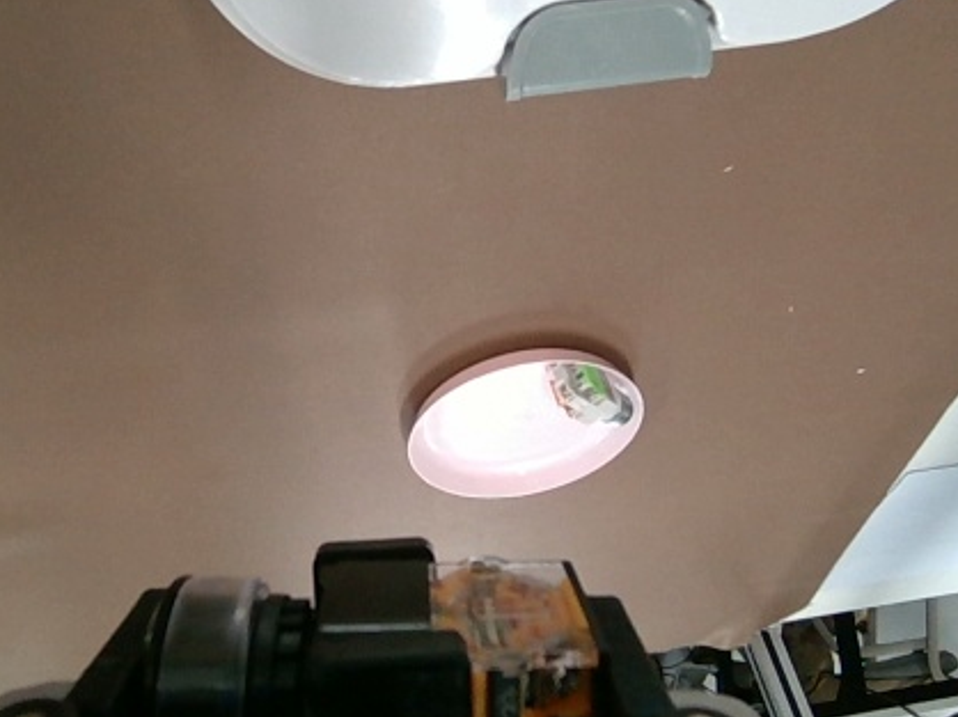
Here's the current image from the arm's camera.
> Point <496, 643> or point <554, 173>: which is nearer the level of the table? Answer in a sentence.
It's point <554, 173>.
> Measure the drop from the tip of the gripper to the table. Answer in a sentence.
The tips are 0.316 meters up.
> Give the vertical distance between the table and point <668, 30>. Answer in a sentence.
Its height is 0.155 meters.
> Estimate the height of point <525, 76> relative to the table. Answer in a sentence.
Its height is 0.155 meters.
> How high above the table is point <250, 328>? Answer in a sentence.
Its height is 0.000 meters.
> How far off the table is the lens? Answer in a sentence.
The camera is at 0.374 meters.
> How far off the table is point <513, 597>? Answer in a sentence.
It's 0.320 meters up.
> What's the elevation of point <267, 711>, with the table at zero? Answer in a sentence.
Its height is 0.333 meters.
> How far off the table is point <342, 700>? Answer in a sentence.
It's 0.335 meters up.
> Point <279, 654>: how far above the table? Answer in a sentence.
Its height is 0.325 meters.
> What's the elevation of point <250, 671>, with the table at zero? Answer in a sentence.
It's 0.328 meters up.
